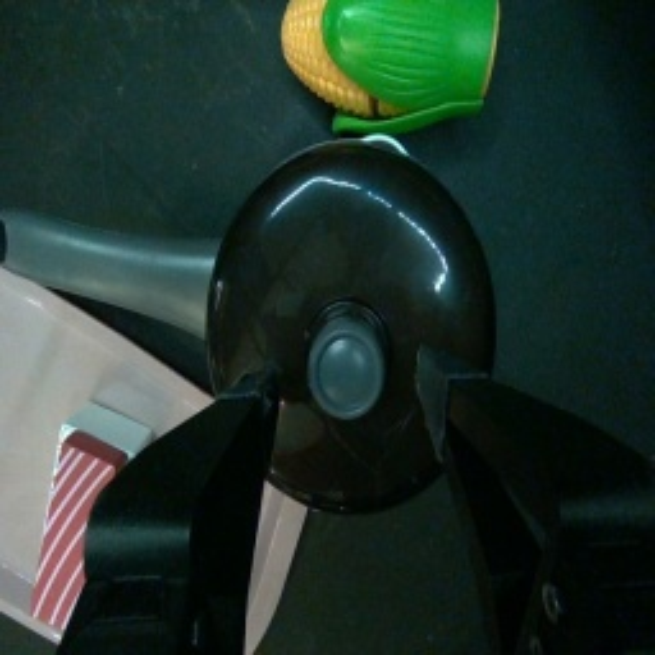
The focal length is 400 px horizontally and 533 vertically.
Given point (x=426, y=34) and point (x=553, y=290), return the one farther from the camera.
[1] point (x=426, y=34)
[2] point (x=553, y=290)
[2] point (x=553, y=290)
How far is point (x=426, y=34) to point (x=47, y=592)?
[1] 0.247 m
[2] 0.151 m
[1] 0.247 m
Point (x=515, y=259) vs point (x=428, y=520), which is nearer the lens?
[1] point (x=515, y=259)
[2] point (x=428, y=520)
[1] point (x=515, y=259)
Estimate how far from the lens point (x=37, y=108) is.
[1] 0.095 m
[2] 0.374 m
[3] 0.189 m
[3] 0.189 m
